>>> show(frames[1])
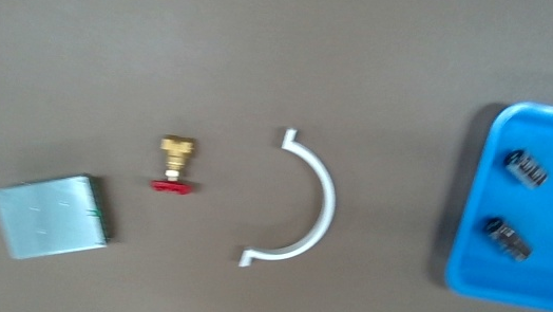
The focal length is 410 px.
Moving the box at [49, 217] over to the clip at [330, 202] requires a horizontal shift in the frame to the right.
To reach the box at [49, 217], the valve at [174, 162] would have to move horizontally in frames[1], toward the left.
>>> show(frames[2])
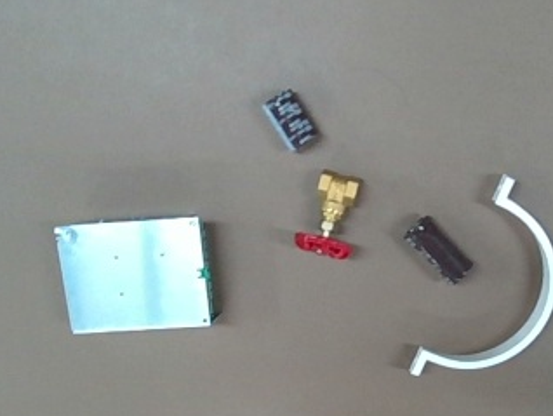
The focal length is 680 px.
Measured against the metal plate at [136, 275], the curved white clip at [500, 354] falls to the right in the image.
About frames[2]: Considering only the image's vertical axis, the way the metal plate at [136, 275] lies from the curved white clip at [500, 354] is up.
